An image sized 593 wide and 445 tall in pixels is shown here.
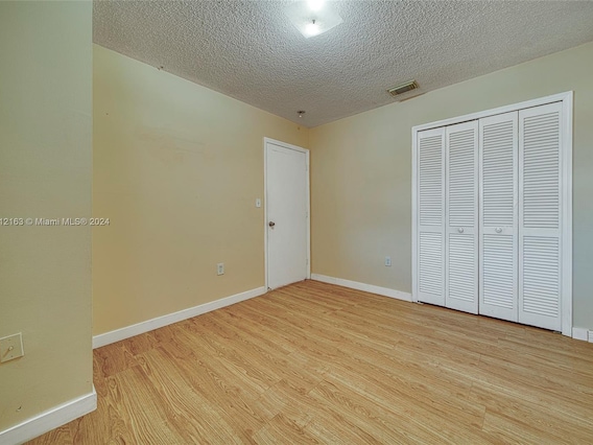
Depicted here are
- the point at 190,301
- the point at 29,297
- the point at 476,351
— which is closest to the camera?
the point at 29,297

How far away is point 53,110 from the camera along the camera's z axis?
1.31 meters

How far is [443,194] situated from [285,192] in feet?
6.71

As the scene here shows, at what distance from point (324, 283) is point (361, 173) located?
1.72 m

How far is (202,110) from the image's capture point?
106 inches

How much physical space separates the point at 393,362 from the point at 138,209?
245 centimetres

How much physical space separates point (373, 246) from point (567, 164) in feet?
6.46

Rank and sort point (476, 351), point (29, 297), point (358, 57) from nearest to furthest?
point (29, 297), point (476, 351), point (358, 57)

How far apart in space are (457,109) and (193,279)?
10.9ft

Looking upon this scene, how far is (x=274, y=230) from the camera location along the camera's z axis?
3.44 metres

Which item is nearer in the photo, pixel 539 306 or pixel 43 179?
pixel 43 179

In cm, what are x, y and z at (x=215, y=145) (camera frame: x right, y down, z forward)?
(-89, -86, 279)

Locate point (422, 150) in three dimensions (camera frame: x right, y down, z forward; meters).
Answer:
(1.48, -0.83, 2.73)

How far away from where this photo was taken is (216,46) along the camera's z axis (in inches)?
79.6

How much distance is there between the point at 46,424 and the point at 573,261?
3673 millimetres

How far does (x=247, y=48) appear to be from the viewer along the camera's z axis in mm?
2035

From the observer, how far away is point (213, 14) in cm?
170

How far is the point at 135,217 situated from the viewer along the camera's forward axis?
7.39 feet

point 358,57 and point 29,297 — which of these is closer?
point 29,297

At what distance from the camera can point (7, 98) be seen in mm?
1206

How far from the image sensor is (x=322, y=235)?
381 centimetres

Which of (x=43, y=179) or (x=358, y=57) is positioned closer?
(x=43, y=179)

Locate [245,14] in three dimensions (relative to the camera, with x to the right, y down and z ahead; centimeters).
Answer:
(-34, -143, 169)
